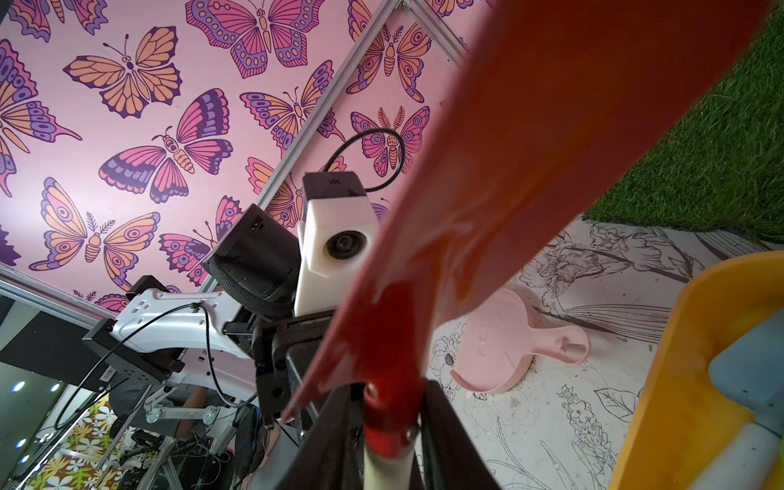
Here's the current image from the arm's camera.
(1) What advance is still needed to bring the fingertips level with the pink dustpan located at 509,343?
Solution: Around 221 mm forward.
(2) how far sideways is the pink dustpan located at 509,343 from the tool tip
Solution: 169 mm to the right, roughly.
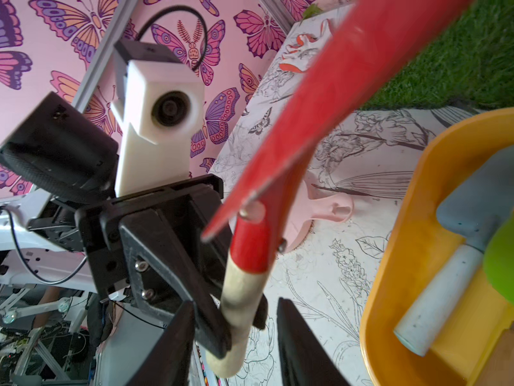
(3) What advance is still needed to bring the fingertips level with the pink dustpan located at 323,214?
Solution: Around 197 mm forward.
(4) how far sideways is the pink dustpan located at 323,214 from the tool tip
Solution: 121 mm to the right, roughly.
